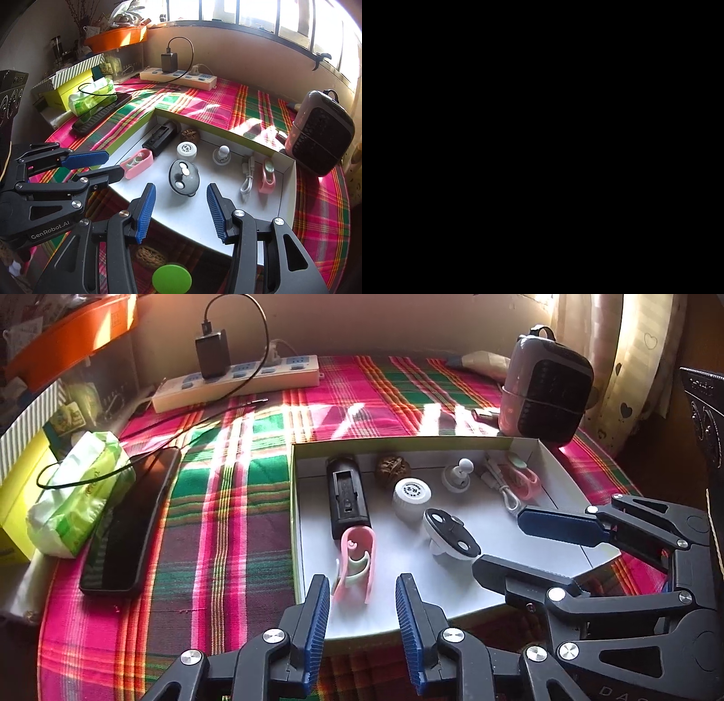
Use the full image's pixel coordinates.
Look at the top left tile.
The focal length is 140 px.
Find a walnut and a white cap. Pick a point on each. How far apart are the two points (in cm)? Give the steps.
Walnut: pixel (190, 135), depth ≈ 19.7 cm
White cap: pixel (186, 149), depth ≈ 18.5 cm
Offset across the image ≈ 2.2 cm
Depth offset = 19.7 - 18.5 = 1.2 cm
Straight-line distance = sqrt(offset across the image^2 + depth offset^2) = sqrt(2.2^2 + 1.2^2) = 2.5 cm
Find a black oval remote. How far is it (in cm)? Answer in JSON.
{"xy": [183, 177], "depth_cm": 15.8}
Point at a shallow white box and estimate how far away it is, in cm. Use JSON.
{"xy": [287, 187], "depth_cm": 14.4}
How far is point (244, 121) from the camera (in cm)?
25.9
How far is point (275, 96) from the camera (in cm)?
37.1
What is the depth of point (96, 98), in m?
0.302
